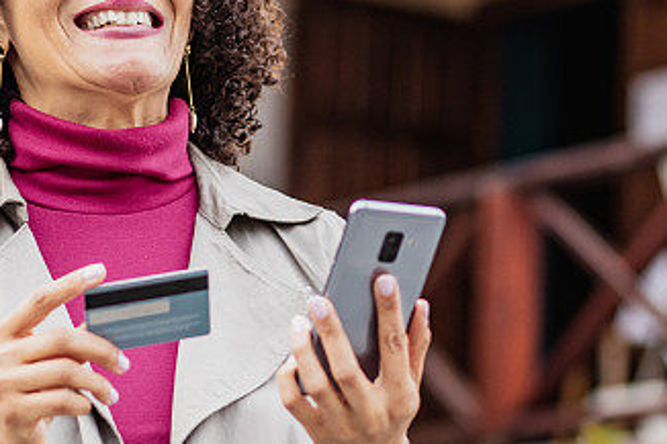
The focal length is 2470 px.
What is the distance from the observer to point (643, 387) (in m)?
9.27

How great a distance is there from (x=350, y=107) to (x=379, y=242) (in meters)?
9.68

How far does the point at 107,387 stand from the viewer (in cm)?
194

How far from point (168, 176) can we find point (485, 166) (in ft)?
31.9

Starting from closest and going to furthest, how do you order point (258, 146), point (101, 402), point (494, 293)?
point (101, 402), point (494, 293), point (258, 146)

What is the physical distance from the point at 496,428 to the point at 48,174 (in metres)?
6.44

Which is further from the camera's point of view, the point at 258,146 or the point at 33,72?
the point at 258,146

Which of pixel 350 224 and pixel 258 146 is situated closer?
pixel 350 224

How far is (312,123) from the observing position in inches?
453

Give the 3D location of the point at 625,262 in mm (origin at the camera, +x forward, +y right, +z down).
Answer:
(8260, 978, 137)

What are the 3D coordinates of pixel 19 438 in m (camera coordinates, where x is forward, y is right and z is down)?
(1.95, -0.25, 0.17)

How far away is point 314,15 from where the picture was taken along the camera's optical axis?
11579 millimetres

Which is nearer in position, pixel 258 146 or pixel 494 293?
pixel 494 293

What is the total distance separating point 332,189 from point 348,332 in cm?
953

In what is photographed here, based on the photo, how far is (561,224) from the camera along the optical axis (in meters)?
8.53

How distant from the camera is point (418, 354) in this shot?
2059 mm

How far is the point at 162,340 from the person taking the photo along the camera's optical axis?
6.38 ft

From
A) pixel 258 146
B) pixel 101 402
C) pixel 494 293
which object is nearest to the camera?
pixel 101 402

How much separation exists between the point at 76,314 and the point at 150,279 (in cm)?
34

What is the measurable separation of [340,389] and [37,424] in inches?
9.7

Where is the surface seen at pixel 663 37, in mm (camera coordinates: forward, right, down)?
(10734, 1443, -804)

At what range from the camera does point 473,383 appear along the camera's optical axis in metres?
11.3

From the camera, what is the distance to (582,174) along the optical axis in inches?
329
